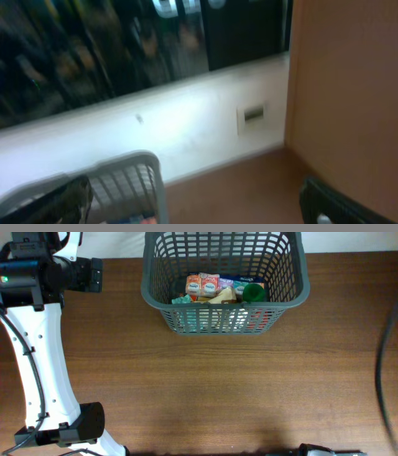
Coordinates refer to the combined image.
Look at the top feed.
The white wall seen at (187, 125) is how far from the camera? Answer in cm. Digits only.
72.8
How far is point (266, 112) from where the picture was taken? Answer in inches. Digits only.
31.6
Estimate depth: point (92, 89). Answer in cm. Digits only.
57.6
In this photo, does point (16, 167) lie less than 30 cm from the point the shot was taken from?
No
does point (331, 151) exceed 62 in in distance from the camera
No
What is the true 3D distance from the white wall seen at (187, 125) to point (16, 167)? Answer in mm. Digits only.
548
